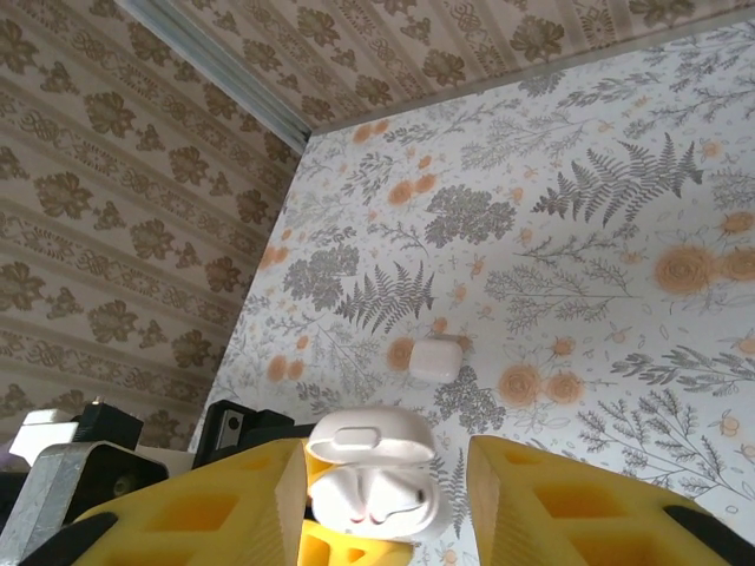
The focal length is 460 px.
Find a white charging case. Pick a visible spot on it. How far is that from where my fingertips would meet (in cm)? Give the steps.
Where the fingertips would meet: at (386, 458), depth: about 9.3 cm
White charging case: at (379, 494), depth: about 14.4 cm
Forward = object depth - fingertip depth = 14.4 - 9.3 = 5.1 cm
Right of the fingertips: about -0.2 cm
Down from the fingertips: about 3.1 cm
Straight-line distance = sqrt(forward^2 + right^2 + down^2) = sqrt(5.1^2 + (-0.2)^2 + 3.1^2) = 6.0 cm
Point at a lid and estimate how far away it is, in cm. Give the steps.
Position in the image: (368, 435)
Edge pixels: (310, 435), (432, 435)
Apparent span = 432 - 310 = 122 px
True span: about 4.2 cm
Distance = focal length * true span / apparent span = 460 * 4.2 / 122 = 15.8 cm
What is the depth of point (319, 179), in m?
0.796
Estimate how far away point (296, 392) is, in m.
0.617
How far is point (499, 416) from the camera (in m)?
0.436
